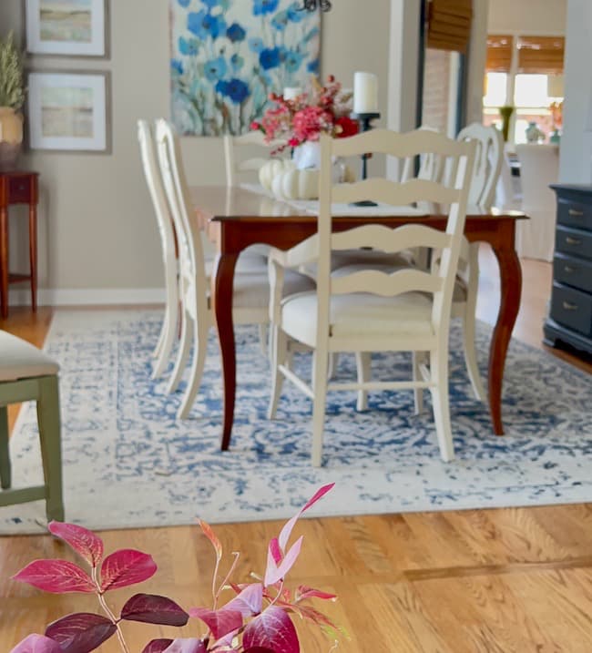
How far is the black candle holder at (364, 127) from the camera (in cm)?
371.3
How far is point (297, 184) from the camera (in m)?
3.63
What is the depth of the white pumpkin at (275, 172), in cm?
399.8
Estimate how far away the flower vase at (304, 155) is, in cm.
380.1
